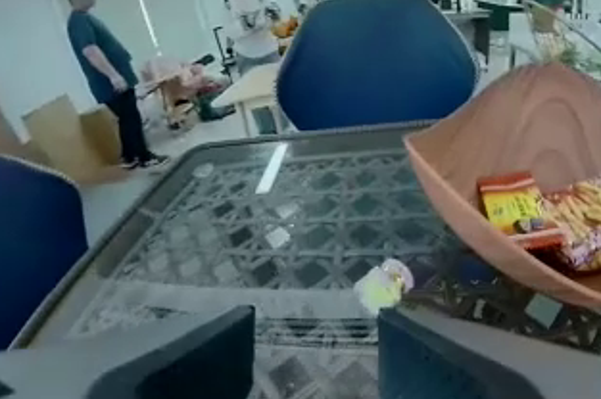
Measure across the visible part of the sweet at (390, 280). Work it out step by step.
Real span: about 3.7 cm
Edge pixels: (362, 306), (406, 266)
Span in the image = sqrt((406 - 362)^2 + (306 - 266)^2) = 59 px
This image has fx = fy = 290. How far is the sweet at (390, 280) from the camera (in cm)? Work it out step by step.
Distance = focal length * real span / span in the image = 290 * 3.7 / 59 = 18.2 cm
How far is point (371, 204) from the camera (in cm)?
28.1
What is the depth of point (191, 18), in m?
4.76
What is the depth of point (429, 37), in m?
0.57
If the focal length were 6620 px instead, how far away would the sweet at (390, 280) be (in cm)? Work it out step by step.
Distance = focal length * real span / span in the image = 6620 * 3.7 / 59 = 415.2 cm
